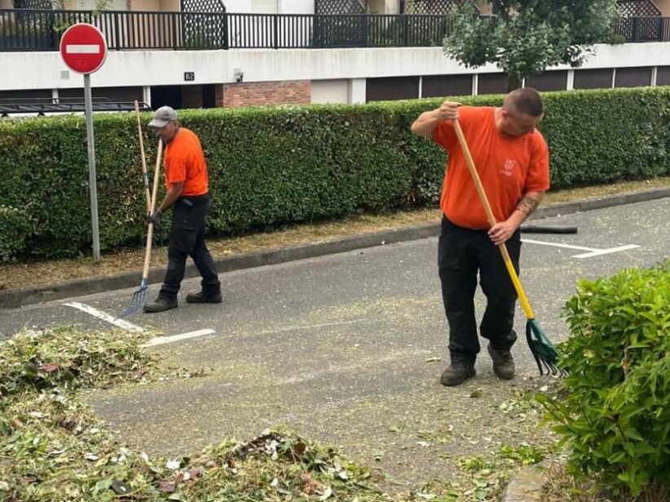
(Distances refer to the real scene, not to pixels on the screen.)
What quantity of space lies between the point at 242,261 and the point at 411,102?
387 centimetres

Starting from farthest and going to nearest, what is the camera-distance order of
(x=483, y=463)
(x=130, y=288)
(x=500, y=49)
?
1. (x=500, y=49)
2. (x=130, y=288)
3. (x=483, y=463)

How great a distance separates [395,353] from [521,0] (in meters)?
10.3

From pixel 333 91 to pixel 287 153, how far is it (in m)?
14.2

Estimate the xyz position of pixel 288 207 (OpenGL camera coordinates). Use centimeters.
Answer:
(-57, 53, -1153)

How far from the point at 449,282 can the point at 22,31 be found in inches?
630

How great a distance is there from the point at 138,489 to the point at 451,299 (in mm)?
2423

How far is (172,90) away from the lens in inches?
906

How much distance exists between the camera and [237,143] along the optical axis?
11.0 meters

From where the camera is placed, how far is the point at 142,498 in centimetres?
412

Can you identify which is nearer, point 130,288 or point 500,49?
point 130,288

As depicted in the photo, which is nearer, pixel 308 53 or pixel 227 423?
pixel 227 423

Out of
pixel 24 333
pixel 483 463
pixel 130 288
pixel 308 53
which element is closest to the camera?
pixel 483 463

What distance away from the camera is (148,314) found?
27.0 feet

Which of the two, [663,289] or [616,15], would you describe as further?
[616,15]

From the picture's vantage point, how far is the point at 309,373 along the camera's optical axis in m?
6.33

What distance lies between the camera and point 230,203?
1099 cm

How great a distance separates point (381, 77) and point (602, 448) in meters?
23.2

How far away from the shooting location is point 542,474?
4.21m

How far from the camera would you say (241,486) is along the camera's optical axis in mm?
4141

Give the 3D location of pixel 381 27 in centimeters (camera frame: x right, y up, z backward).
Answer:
(129, 616, -2603)

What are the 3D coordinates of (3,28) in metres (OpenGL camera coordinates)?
(-6.64, 4.47, -19.11)

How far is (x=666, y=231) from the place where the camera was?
11.9 meters
